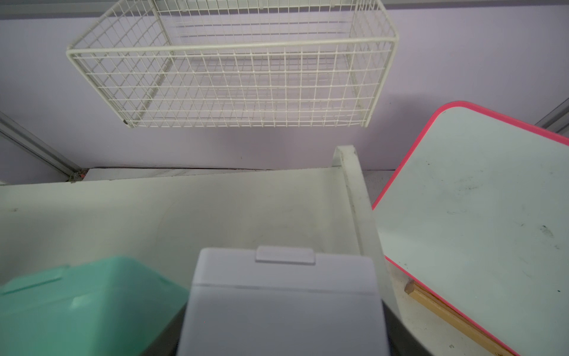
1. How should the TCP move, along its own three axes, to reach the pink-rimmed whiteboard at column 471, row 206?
Right by 25.2 centimeters, down by 6.7 centimeters, forward by 15.8 centimeters.
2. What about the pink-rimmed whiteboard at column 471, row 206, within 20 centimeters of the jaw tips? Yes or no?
No.
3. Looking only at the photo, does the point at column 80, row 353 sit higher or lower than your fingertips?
Lower.
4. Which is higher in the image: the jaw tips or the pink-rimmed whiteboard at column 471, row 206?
The pink-rimmed whiteboard at column 471, row 206.
